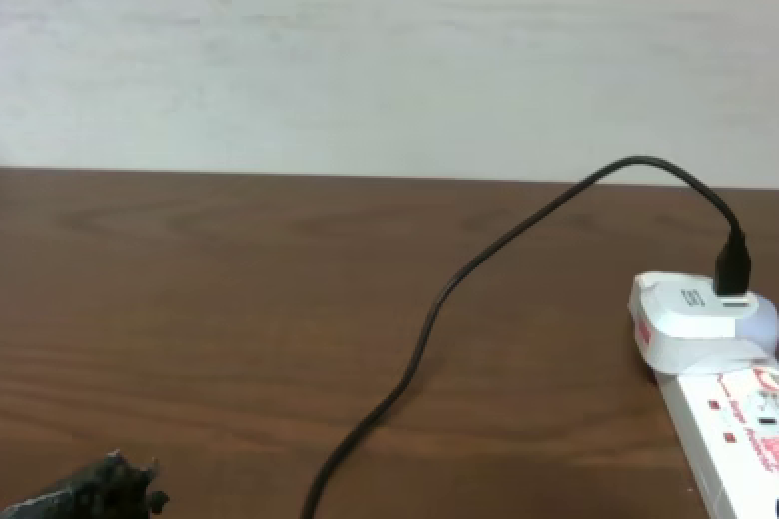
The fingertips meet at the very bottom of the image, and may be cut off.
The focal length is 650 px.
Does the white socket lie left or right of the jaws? Right.
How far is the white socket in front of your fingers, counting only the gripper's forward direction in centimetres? 16.1 cm.
